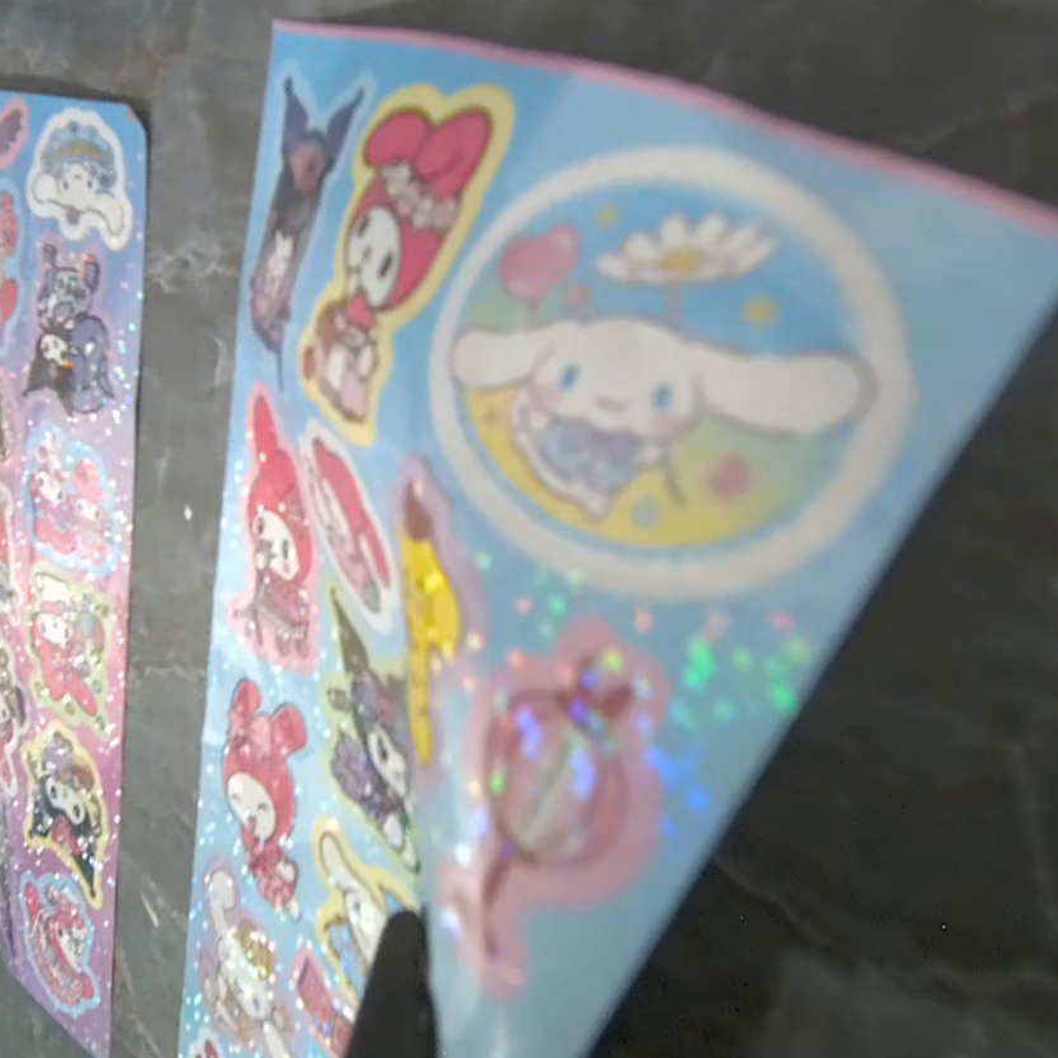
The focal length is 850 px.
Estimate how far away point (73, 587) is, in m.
0.154
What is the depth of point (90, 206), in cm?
13.5
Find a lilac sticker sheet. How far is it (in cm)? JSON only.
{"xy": [32, 188], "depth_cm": 14.7}
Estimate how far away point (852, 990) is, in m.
0.070
